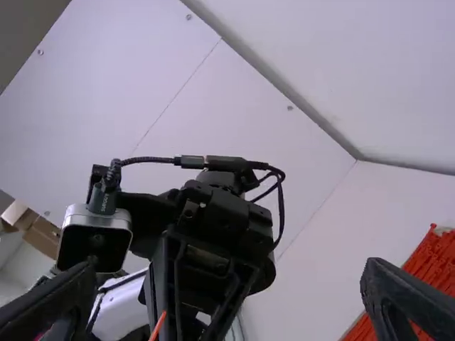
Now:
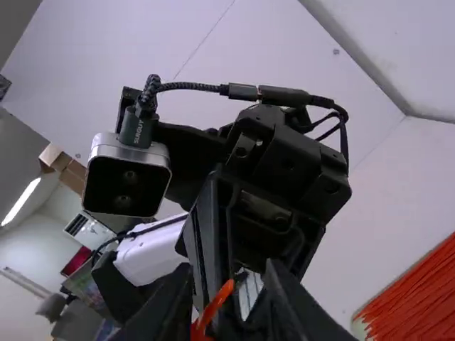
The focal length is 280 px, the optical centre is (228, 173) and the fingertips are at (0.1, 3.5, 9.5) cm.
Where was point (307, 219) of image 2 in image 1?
[242, 265]
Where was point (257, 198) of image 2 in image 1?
[200, 250]
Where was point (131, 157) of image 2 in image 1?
[98, 223]
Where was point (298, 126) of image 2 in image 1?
[245, 184]
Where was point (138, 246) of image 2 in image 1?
[108, 301]
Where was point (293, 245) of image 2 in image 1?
[231, 286]
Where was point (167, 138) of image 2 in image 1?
[129, 205]
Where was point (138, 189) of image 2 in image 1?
[105, 249]
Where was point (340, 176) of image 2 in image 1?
[264, 229]
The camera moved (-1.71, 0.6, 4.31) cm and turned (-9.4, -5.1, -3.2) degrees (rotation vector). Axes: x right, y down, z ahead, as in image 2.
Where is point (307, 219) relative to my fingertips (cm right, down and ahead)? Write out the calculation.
In image 1: (242, 265)
Lens distortion: small
Corrected for the turn = (242, 265) rotated by (9.4, 5.1, 3.2) degrees = (262, 218)
Shift in x = 262 - 307 = -45 px
Pixels from centre = 262 - 228 = 34 px
Depth = (focal length * move right - pixels from centre * move ahead) / shift = (280 * (-1.71) - 34 * 4.31) / (-45) = (-478.8 - 146.54) / (-45) = -625.34 / (-45) = 13.9 cm
Right of the camera = (x - centre x) * depth / focal length = (307 - 228) * 13.9 / 280 = 3.9 cm
Down from the camera = (y - centre y) * depth / focal length = (219 - 173) * 13.9 / 280 = 2.3 cm
From the fingertips = (right, down, depth) - fingertips = (3.9, 2.3, 13.9) - (0.1, 3.5, 9.5) = (3.8, -1.2, 4.4) cm
Would closing now pinch that exact spot? no
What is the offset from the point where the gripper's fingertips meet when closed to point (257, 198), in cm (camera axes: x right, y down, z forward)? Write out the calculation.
In image 1: (200, 250)
Lens distortion: small
Corrected for the turn = (200, 250) rotated by (9.4, 5.1, 3.2) degrees = (223, 201)
Shift in x = 223 - 257 = -34 px
Pixels from centre = 223 - 228 = -5 px
Depth = (focal length * move right - pixels from centre * move ahead) / shift = (280 * (-1.71) - (-5) * 4.31) / (-34) = (-478.8 - (-21.55)) / (-34) = -457.25 / (-34) = 13.4 cm
Right of the camera = (x - centre x) * depth / focal length = (257 - 228) * 13.4 / 280 = 1.4 cm
Down from the camera = (y - centre y) * depth / focal length = (198 - 173) * 13.4 / 280 = 1.2 cm
From the fingertips = (right, down, depth) - fingertips = (1.4, 1.2, 13.4) - (0.1, 3.5, 9.5) = (1.3, -2.3, 3.9) cm
Would closing now pinch that exact spot? no
